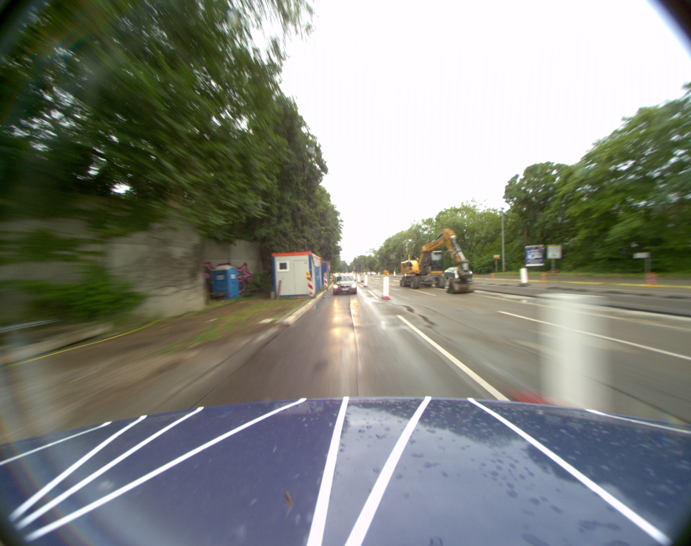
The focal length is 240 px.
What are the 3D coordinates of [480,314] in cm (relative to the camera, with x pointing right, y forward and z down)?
(484, 880, 139)

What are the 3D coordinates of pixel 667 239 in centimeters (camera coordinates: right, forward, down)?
(2650, 2008, -302)

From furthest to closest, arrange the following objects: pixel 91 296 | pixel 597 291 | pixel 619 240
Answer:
pixel 619 240, pixel 597 291, pixel 91 296

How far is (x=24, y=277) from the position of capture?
6.70 meters

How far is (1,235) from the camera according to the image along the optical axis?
636 centimetres

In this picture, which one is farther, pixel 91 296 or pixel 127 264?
pixel 127 264

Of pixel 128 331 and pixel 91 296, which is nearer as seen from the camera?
pixel 91 296

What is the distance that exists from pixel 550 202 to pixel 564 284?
1865 centimetres

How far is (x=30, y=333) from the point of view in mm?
5845

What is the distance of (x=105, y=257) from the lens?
7.90 meters

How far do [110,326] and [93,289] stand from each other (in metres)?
1.54

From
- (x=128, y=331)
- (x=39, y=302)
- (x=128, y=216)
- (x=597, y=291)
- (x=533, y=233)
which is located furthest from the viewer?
(x=533, y=233)

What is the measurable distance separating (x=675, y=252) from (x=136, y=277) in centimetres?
3773

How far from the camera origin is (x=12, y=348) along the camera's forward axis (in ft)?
15.6

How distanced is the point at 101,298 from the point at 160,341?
9.01ft

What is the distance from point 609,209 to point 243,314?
31.0 meters

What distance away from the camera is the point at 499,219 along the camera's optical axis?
45.0 m

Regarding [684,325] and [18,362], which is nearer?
[18,362]

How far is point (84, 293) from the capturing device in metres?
7.00

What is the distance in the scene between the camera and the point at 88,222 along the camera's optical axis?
7.62 metres

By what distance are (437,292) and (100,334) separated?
1681 cm

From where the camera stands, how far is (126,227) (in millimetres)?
8109

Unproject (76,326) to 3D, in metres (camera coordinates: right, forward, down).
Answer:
(-7.85, 7.06, 1.47)
